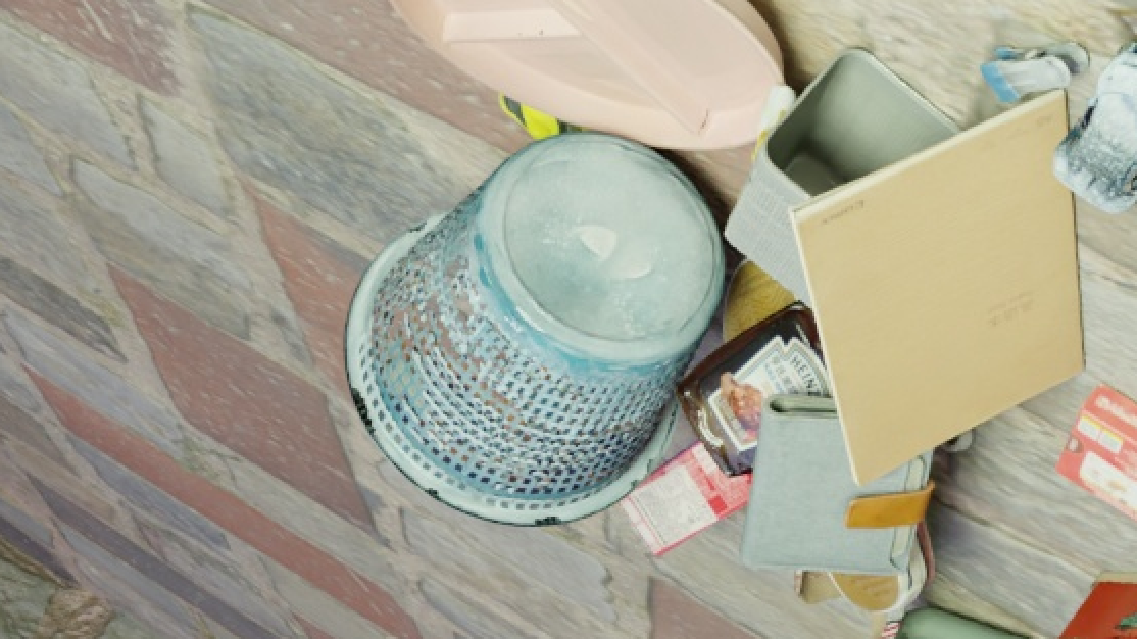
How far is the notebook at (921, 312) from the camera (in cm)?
97.4
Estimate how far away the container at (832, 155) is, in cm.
100.5
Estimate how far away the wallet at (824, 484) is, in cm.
109.0
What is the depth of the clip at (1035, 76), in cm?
89.7
